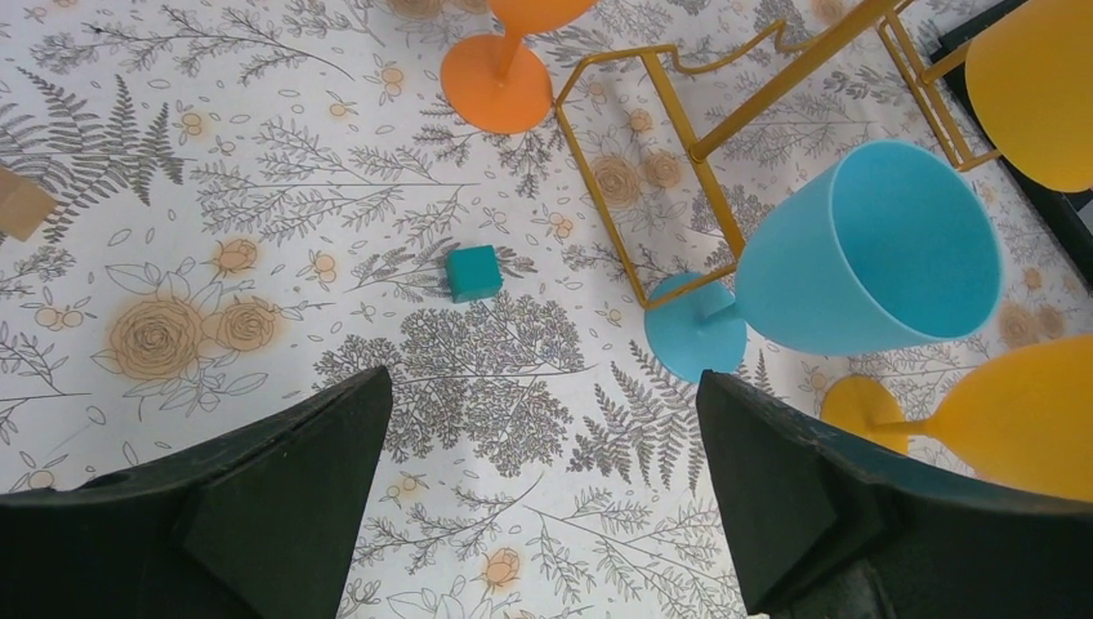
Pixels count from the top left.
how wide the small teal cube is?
0.030 m
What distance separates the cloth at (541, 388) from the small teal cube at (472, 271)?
0.080 m
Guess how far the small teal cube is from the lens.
0.307 m
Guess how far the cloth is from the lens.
0.328 m
